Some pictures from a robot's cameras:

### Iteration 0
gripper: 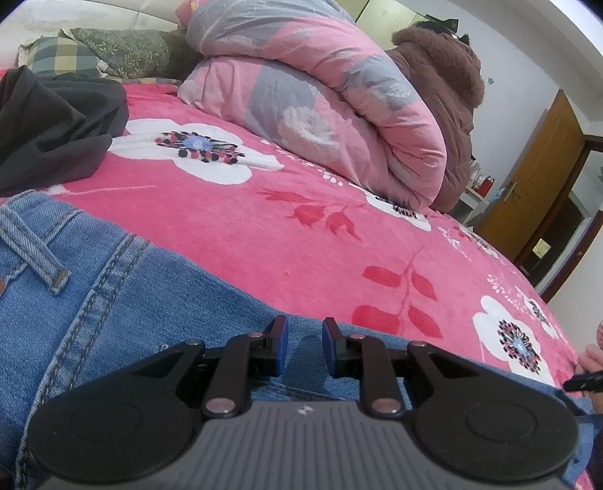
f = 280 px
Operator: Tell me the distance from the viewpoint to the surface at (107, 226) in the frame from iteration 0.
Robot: Approx. 0.119 m

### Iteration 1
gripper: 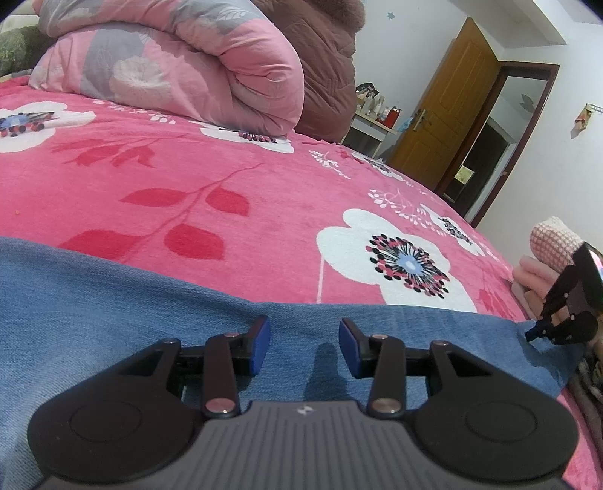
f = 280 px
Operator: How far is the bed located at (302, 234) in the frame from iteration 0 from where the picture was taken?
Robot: Approx. 0.300 m
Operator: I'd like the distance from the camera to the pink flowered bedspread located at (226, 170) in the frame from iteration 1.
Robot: Approx. 0.337 m
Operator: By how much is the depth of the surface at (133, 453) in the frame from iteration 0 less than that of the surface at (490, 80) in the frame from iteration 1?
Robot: 1.805 m
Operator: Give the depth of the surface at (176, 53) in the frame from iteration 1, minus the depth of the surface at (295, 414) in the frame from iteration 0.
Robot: 0.344 m
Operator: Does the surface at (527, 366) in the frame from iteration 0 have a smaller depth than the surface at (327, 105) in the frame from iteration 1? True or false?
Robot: True
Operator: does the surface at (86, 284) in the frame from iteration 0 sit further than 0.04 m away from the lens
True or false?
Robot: True
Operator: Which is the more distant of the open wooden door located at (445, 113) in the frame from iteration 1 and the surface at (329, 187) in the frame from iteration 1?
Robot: The open wooden door located at (445, 113) in the frame from iteration 1
